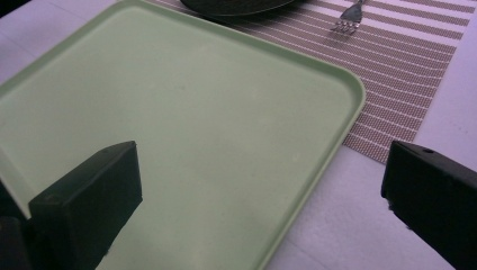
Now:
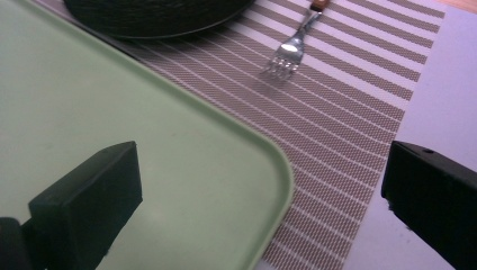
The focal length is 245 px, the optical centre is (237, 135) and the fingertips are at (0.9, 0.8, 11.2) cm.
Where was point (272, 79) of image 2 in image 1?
[338, 37]
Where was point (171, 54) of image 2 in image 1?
[257, 28]
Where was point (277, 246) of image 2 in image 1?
[353, 136]
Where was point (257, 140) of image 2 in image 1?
[333, 70]
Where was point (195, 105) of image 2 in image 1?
[282, 54]
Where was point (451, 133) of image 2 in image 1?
out of view
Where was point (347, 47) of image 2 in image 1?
[399, 9]
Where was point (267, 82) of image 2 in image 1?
[334, 39]
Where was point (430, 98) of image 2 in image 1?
out of view
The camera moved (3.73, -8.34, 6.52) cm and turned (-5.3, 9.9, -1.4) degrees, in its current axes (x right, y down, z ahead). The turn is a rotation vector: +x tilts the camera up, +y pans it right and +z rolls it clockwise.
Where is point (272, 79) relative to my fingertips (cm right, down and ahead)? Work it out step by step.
Match in image 1: (338, 37)
Lens distortion: small
Without the rotation = (338, 37) rotated by (5.3, -9.9, 1.4) degrees = (297, 18)
Parallax in y = 18 − 79 = -61 px
Pixels from centre = 18 − 135 = -117 px
Depth = (focal length × move down − pixels from centre × move ahead) / parallax = (245 × (-8.34) − (-117) × 6.52) / (-61) = (-2043.3 − (-762.84)) / (-61) = -1280.46 / (-61) = 21.0 cm
Right of the camera = (x − centre x) × depth / focal length = (272 − 237) × 21.0 / 245 = 3.0 cm
Down from the camera = (y − centre y) × depth / focal length = (79 − 135) × 21.0 / 245 = -4.8 cm
From the fingertips = (right, down, depth) − fingertips = (3.0, -4.8, 21.0) − (0.9, 0.8, 11.2) = (2.1, -5.6, 9.8) cm
Would closing now pinch that exact spot? no
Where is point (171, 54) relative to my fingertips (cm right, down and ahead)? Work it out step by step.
Match in image 1: (257, 28)
Lens distortion: small
Without the rotation = (257, 28) rotated by (5.3, -9.9, 1.4) degrees = (218, 0)
Parallax in y = 0 − 54 = -54 px
Pixels from centre = 0 − 135 = -135 px
Depth = (focal length × move down − pixels from centre × move ahead) / parallax = (245 × (-8.34) − (-135) × 6.52) / (-54) = (-2043.3 − (-880.2)) / (-54) = -1163.1 / (-54) = 21.5 cm
Right of the camera = (x − centre x) × depth / focal length = (171 − 237) × 21.5 / 245 = -5.8 cm
Down from the camera = (y − centre y) × depth / focal length = (54 − 135) × 21.5 / 245 = -7.1 cm
From the fingertips = (right, down, depth) − fingertips = (-5.8, -7.1, 21.5) − (0.9, 0.8, 11.2) = (-6.7, -7.9, 10.3) cm
Would closing now pinch that exact spot? no
